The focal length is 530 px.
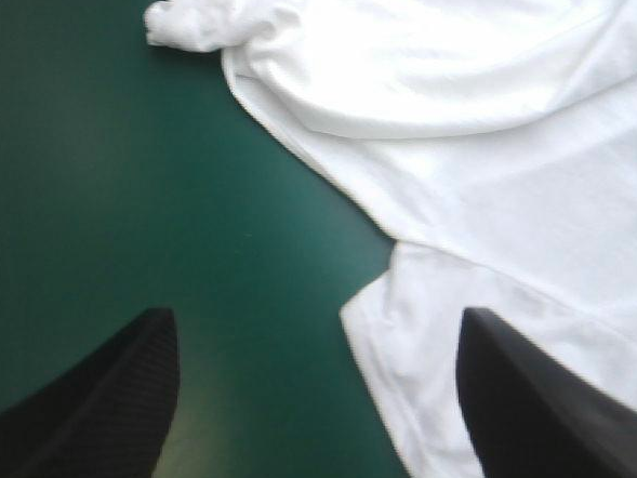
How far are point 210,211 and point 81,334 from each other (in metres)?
0.118

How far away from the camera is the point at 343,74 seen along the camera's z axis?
0.370 meters

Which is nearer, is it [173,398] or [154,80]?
[173,398]

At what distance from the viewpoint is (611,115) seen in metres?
0.346

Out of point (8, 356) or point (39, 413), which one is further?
point (8, 356)

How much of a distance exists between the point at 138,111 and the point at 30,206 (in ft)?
0.334

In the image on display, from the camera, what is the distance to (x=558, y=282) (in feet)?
1.104

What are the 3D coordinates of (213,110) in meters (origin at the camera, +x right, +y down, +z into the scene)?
(-0.076, -0.093, 0.381)

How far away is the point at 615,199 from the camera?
1.113 feet

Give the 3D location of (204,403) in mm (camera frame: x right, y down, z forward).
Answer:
(-73, 105, 352)

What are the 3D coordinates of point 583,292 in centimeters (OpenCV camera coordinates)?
(16.2, 3.3, 33.4)

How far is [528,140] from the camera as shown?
348mm

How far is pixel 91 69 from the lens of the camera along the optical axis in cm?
39.8

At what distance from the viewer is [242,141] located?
375 mm

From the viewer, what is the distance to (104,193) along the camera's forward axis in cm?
38.0

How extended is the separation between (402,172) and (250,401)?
0.580 ft

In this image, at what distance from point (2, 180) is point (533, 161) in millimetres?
373

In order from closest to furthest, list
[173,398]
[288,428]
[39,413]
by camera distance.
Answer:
[39,413] < [173,398] < [288,428]

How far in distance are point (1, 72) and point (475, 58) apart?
0.354 m

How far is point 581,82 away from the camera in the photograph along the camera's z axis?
0.352m

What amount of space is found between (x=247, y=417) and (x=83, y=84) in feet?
0.879

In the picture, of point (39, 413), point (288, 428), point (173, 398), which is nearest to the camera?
point (39, 413)

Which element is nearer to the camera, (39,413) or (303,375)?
(39,413)
